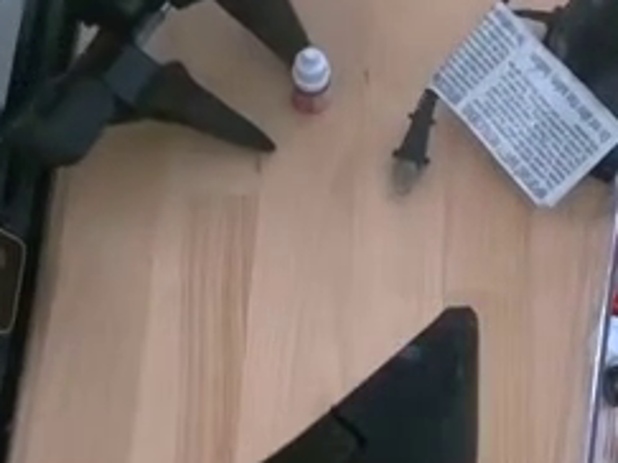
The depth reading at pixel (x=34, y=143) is 0.360 metres.
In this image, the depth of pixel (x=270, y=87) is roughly 0.447 metres.
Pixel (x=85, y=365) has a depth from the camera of 0.414 metres.
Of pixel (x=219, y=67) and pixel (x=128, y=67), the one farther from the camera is pixel (x=219, y=67).
